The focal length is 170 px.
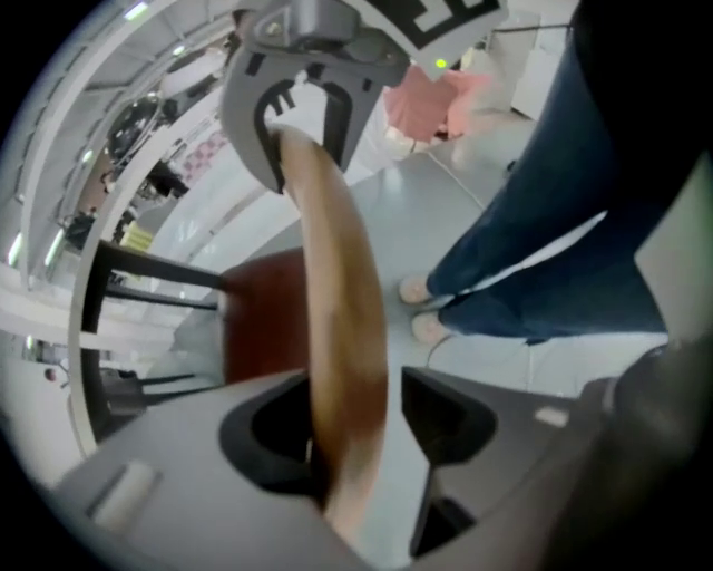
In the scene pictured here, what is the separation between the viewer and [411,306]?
29.20 inches

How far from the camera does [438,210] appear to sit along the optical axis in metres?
0.80

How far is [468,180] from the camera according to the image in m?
0.81

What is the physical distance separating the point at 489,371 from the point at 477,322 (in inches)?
14.99

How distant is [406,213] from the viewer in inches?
32.96

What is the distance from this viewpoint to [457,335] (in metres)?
0.66

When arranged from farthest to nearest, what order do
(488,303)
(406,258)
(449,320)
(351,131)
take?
(406,258) → (449,320) → (488,303) → (351,131)

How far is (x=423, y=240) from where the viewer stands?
2.594 ft

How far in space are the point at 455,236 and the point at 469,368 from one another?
62.3 centimetres

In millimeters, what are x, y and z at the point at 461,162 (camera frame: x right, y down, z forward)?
(682, -811, 849)

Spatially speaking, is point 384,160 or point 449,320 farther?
point 384,160

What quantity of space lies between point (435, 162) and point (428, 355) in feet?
3.71

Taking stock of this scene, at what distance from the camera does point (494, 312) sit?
0.35 metres

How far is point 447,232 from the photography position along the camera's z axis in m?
0.77

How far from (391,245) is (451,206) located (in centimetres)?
41.0

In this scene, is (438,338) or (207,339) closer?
(438,338)

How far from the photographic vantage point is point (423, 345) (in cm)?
68.2

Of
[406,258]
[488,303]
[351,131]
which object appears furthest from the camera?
[406,258]

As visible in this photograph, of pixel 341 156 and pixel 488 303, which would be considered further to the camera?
pixel 488 303

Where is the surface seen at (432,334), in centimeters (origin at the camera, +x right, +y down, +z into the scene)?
(31.0, 20.1, 64.6)

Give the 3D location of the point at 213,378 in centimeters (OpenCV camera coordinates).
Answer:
(-91.4, 59.0, 78.4)

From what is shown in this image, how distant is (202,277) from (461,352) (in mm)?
948

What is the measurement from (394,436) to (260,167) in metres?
0.91
